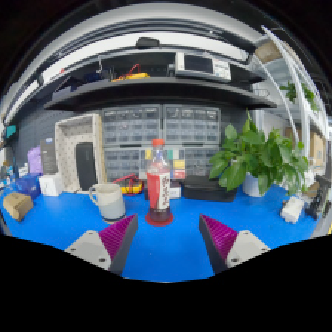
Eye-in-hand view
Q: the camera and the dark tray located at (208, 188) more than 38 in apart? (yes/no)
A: no
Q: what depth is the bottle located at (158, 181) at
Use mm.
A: about 318 mm
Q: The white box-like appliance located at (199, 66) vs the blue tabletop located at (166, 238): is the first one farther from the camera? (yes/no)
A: yes
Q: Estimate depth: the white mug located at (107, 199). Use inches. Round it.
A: about 12 in
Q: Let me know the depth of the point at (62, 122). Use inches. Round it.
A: about 17 in
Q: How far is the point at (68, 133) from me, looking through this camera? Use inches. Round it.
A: about 20 in
